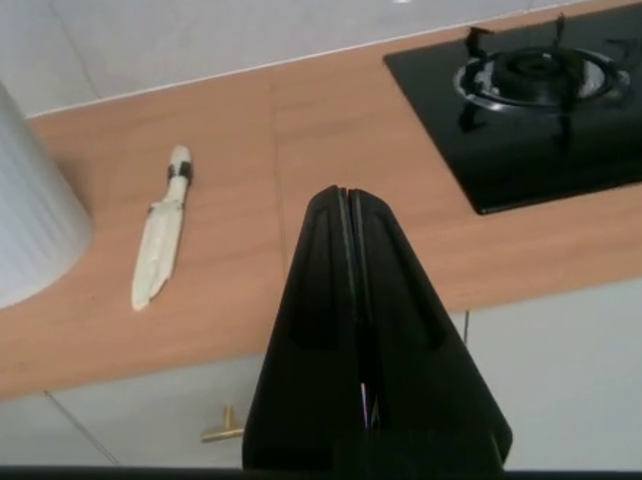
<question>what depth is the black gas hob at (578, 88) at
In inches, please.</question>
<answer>21.7 inches</answer>
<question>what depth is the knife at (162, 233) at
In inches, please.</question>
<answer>18.8 inches</answer>
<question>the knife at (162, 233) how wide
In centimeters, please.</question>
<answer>3.9 centimeters</answer>
